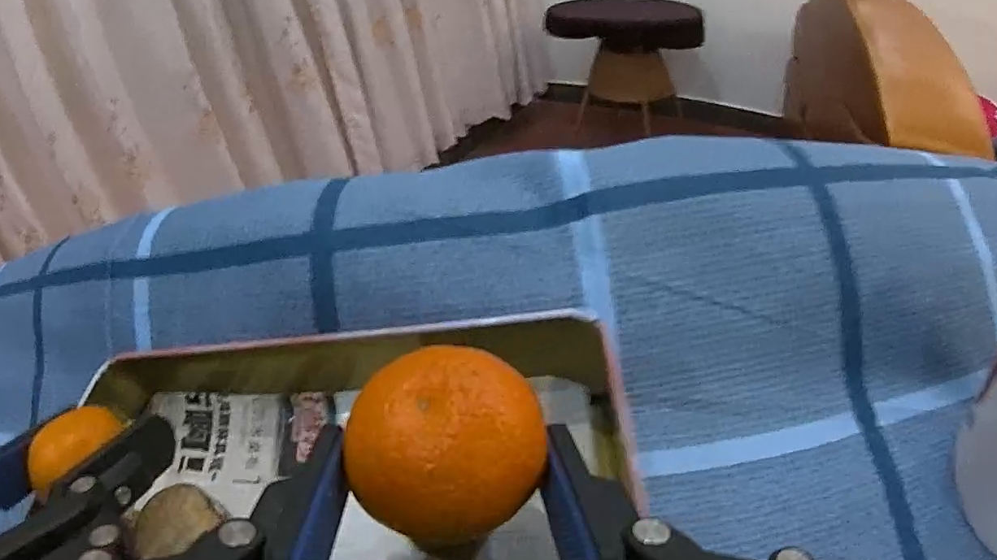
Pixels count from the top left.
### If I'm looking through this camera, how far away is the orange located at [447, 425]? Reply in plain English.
Approximately 98 millimetres.

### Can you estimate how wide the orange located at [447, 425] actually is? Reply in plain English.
I'd estimate 43 millimetres.

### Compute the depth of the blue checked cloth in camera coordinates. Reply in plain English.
Somewhere near 151 millimetres.

